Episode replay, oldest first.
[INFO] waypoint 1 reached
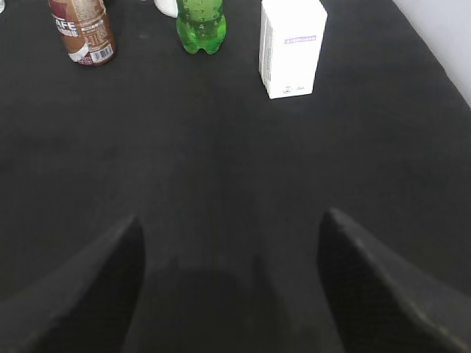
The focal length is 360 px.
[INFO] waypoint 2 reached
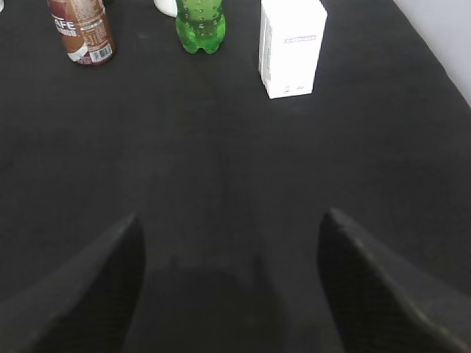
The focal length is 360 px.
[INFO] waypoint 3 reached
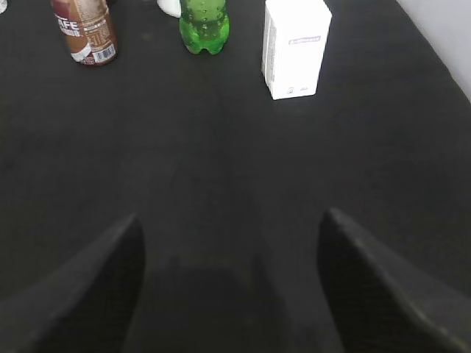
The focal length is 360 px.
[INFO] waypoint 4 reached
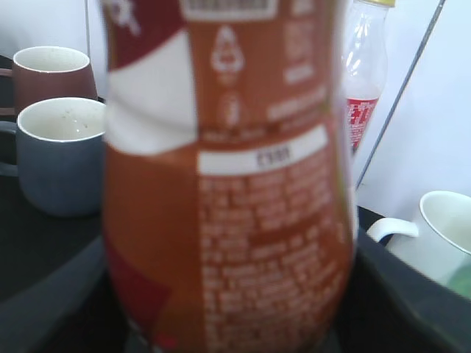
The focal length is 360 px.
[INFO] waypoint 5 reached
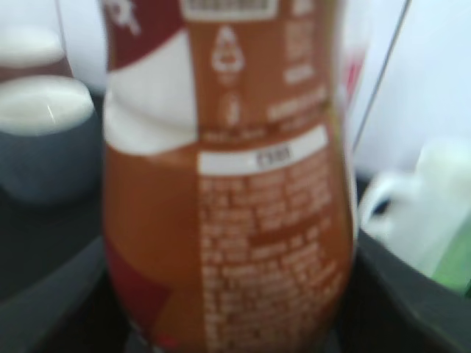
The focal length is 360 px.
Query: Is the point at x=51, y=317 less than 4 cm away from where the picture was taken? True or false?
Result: False.
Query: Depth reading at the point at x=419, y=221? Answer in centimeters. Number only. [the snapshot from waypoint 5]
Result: 26.3
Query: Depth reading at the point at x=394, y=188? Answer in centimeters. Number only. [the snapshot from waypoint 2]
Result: 30.3
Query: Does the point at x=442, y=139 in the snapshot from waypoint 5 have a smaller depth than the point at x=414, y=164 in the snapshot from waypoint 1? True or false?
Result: False.
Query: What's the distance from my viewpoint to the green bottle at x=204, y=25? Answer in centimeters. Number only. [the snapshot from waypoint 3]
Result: 38.9
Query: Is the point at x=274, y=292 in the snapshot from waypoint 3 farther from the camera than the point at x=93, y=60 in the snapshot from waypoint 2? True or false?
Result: False.
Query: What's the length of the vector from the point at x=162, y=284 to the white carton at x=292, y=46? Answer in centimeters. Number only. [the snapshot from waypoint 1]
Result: 22.7
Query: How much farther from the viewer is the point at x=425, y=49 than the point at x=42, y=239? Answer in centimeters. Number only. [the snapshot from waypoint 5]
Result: 8.3
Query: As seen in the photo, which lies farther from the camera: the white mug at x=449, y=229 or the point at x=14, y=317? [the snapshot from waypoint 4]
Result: white mug at x=449, y=229
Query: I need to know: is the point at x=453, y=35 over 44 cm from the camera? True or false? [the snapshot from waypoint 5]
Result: False.
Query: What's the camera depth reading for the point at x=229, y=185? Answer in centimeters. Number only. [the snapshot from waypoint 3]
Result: 30.9
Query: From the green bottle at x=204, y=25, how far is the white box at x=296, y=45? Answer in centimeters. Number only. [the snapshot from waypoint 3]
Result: 11.8
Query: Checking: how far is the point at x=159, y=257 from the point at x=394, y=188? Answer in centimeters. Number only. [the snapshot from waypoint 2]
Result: 19.9
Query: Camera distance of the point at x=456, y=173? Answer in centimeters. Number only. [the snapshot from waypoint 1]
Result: 31.4
